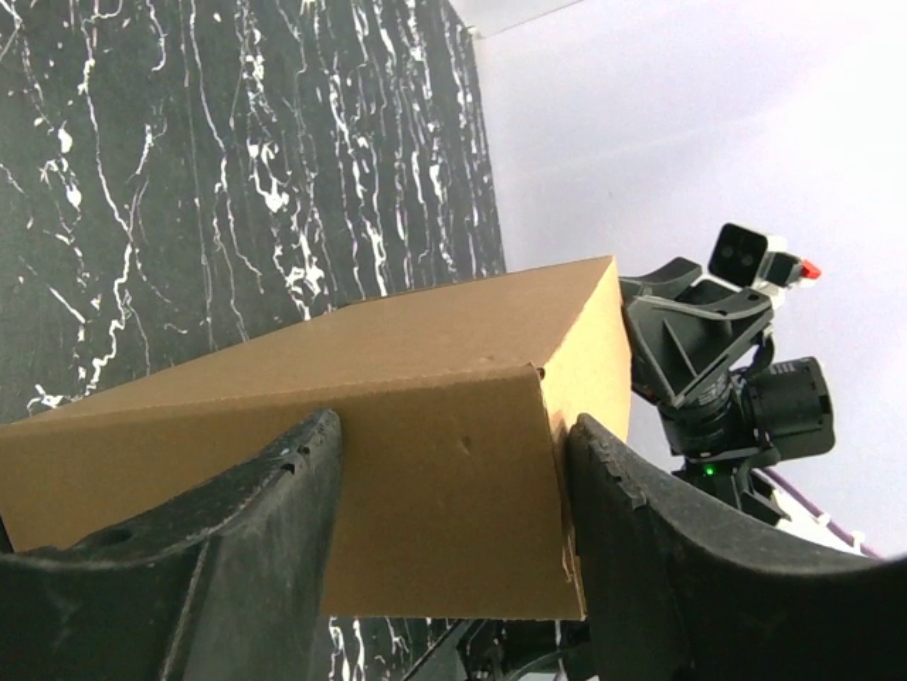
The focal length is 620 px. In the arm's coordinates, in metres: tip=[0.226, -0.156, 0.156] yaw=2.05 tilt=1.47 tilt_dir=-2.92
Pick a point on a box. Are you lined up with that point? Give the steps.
Box: pixel (459, 369)
Where the gripper would land if it went straight down: (14, 465)
Offset right in the picture ≈ -0.016 m (as if seen from straight overhead; perspective puts the point's pixel right of the landing spot)
Offset up in the picture ≈ 0.005 m
Picture right, in the arm's axes = (cos(yaw), sin(yaw)) = (cos(2.05), sin(2.05)) = (-0.461, 0.887)
Picture up, in the arm's axes = (-sin(yaw), cos(yaw)) = (-0.887, -0.461)
Move = offset right · picture right + offset up · picture up = -0.016 · (-0.461, 0.887) + 0.005 · (-0.887, -0.461) = (0.003, -0.016) m
New position = tip + move = (0.226, -0.156) + (0.003, -0.016) = (0.229, -0.172) m
Distance to move = √(0.003² + (-0.016)²) = 0.016 m
Lined up (within 0.02 m)? 0.016 < 0.02, so yes
